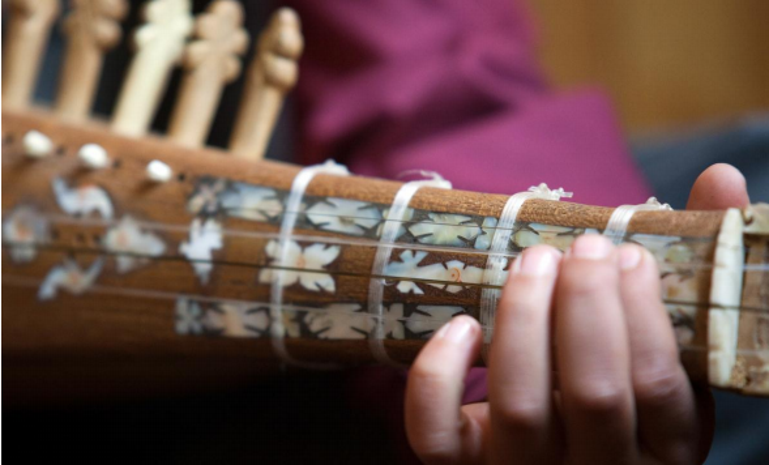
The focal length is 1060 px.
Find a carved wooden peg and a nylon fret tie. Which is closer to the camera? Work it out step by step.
Carved wooden peg: pixel (268, 84), depth ≈ 31.8 cm
Nylon fret tie: pixel (283, 256), depth ≈ 26.8 cm
Compare the depths: 26.8 < 31.8
Closer to the camera: nylon fret tie
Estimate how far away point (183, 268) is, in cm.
28.0
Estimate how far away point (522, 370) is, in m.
0.226
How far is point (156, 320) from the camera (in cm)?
28.5
